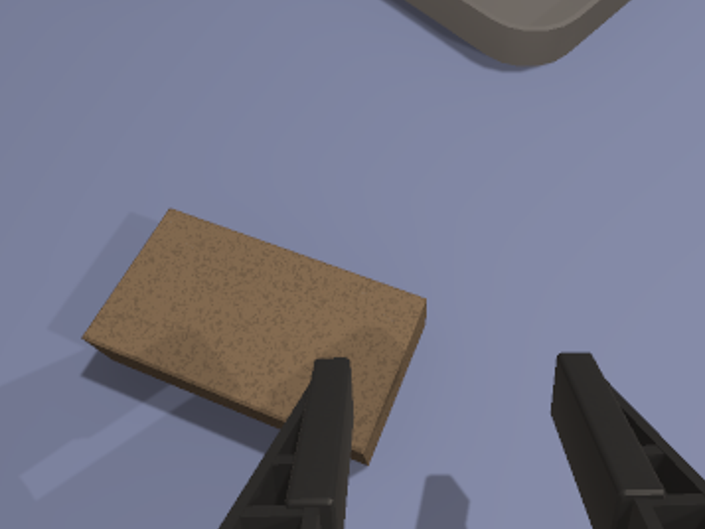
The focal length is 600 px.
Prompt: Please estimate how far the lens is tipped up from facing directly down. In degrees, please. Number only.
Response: 28

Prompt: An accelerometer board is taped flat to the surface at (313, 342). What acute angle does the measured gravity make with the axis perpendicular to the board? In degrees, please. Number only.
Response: 0

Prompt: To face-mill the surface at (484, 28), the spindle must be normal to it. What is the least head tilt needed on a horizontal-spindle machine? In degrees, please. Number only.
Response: 1

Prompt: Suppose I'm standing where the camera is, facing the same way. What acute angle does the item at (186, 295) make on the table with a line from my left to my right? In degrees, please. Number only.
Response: 24

